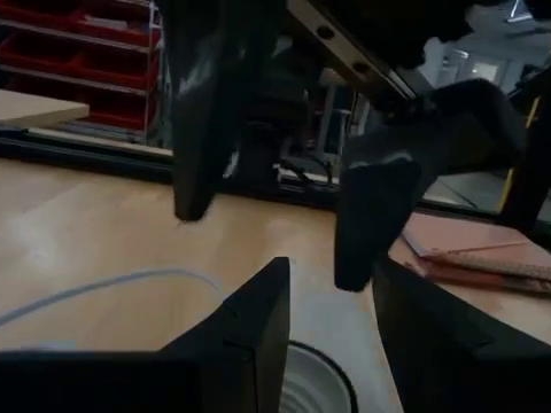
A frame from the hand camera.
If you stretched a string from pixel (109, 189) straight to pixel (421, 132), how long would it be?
40.2 centimetres
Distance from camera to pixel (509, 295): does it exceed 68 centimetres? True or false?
false
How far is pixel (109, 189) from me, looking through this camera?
45.2 centimetres
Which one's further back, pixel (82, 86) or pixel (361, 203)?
pixel (82, 86)
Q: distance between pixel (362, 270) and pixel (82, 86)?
327.3 centimetres
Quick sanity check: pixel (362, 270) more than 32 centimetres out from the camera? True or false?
false
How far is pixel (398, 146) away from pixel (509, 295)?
29.6 centimetres
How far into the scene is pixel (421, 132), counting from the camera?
13.7 centimetres
